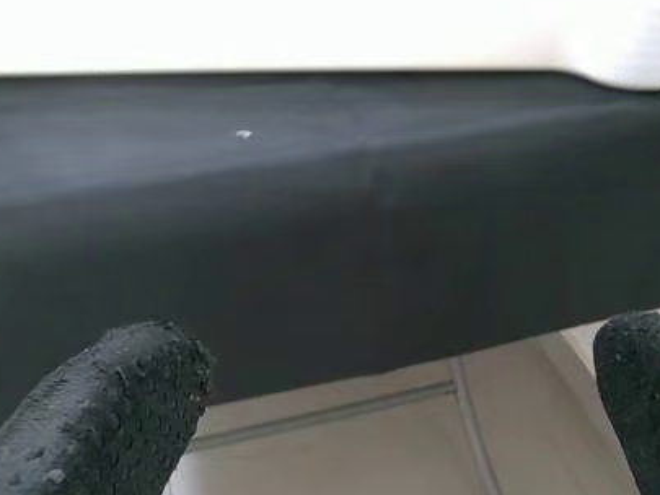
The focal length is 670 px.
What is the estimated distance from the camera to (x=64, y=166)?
0.806ft

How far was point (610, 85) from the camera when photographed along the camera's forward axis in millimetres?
268

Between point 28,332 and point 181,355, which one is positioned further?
point 28,332

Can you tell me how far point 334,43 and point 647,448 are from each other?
8.91 inches

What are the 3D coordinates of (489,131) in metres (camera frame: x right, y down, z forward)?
(0.062, -0.045, 0.257)

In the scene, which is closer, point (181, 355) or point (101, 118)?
point (181, 355)

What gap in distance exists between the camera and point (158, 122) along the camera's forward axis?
0.876ft

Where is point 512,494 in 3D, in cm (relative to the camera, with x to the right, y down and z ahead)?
(26.2, 35.4, 92.0)

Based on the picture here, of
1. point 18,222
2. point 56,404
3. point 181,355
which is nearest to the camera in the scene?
point 56,404

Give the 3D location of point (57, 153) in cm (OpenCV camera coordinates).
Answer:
(-10.2, -3.5, 25.2)

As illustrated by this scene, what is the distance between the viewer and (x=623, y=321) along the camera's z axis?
0.095 metres

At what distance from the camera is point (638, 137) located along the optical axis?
0.873ft

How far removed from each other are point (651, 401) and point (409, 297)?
0.185 m

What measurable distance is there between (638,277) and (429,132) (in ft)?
0.407

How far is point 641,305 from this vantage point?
304 millimetres

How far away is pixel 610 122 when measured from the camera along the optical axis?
26.3 cm

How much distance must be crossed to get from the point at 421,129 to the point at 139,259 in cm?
11.6

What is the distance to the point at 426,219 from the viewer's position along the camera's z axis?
255 mm

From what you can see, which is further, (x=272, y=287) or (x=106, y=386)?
(x=272, y=287)

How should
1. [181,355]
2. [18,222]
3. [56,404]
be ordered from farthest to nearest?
1. [18,222]
2. [181,355]
3. [56,404]

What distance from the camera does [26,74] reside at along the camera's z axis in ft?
0.940

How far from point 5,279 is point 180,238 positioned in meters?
0.059

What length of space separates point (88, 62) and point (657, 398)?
26.3cm
